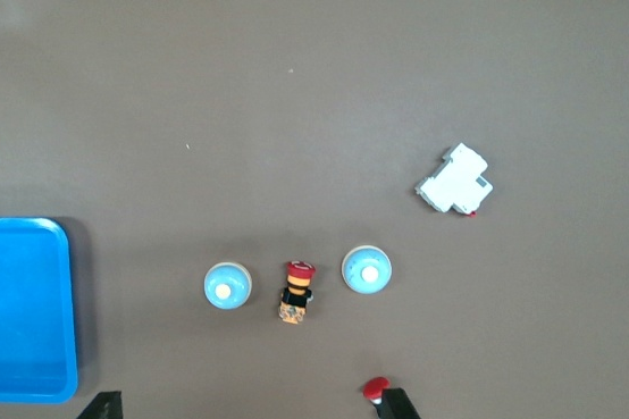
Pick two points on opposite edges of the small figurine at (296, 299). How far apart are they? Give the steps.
Physical span ≈ 8.2 cm
Edges: (292, 323), (303, 262)
Span in pixels = √((303 - 292)² + (323 - 262)²) = 62 px
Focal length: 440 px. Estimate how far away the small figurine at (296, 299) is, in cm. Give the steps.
Distance from the camera = focal length × physical span / span in pixels = 440 × 8.2 / 62 = 58.2 cm
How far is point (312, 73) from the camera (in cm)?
56.4
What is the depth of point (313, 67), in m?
0.563
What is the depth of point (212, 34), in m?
0.568
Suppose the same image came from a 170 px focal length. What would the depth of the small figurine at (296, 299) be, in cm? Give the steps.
Distance from the camera = focal length × physical span / span in pixels = 170 × 8.2 / 62 = 22.5 cm
